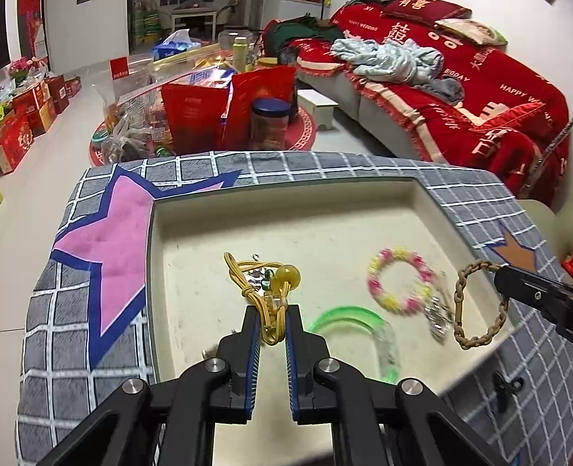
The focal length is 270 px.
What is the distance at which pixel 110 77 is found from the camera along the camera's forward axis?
500 millimetres

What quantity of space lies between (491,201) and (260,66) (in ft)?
2.59

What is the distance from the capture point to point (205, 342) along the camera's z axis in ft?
0.55

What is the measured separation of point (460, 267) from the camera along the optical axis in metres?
0.24

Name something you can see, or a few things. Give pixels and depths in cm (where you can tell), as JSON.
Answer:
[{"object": "red sofa", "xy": [470, 89], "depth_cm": 114.6}, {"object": "jar", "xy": [268, 121], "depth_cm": 59.2}, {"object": "green bangle", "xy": [362, 316]}, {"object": "cream tray", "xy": [191, 226], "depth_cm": 22.7}, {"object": "amber bead", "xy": [287, 276], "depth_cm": 13.0}, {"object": "floor", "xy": [3, 266]}]

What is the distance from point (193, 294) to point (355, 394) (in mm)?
157

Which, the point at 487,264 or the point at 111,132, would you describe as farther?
the point at 111,132

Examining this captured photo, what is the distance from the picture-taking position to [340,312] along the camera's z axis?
184mm

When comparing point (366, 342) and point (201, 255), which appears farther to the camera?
point (201, 255)

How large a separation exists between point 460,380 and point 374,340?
7.5cm

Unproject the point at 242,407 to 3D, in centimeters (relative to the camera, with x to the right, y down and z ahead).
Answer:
(-1.1, 4.7, 6.0)

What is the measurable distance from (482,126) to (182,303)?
1.22 m

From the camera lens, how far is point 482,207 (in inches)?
13.94

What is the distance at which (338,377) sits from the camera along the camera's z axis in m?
0.07

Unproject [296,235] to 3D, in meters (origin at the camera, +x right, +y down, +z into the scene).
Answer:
(0.009, 0.003, 0.245)

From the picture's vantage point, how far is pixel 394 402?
6.1 centimetres

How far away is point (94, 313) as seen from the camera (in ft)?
0.54

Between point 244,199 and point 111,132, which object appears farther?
point 111,132
